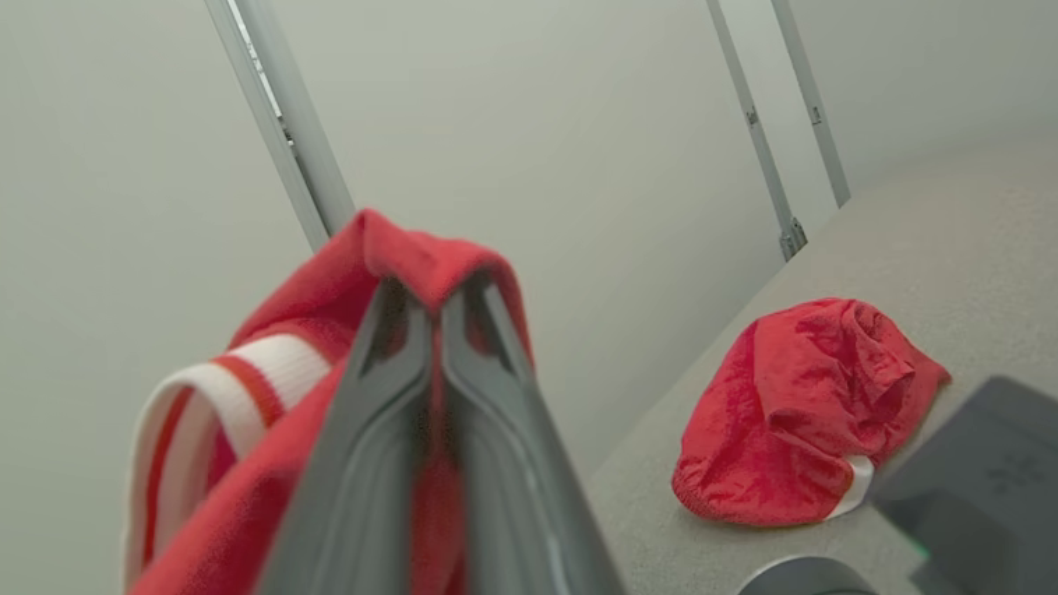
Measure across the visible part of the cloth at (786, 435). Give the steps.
True size ~ 19.2 cm
Opposite edges: (723, 520), (880, 312)
Size in the image = sqrt((880 - 723)**2 + (520 - 312)**2) = 261 px
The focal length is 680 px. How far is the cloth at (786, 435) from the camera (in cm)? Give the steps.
Depth = focal length * true size / size in the image = 680 * 19.2 / 261 = 50.0 cm
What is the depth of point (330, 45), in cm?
82.5
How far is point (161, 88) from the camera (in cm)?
69.3
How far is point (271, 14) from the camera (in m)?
0.779
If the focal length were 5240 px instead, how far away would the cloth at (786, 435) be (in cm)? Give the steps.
Depth = focal length * true size / size in the image = 5240 * 19.2 / 261 = 385.5 cm
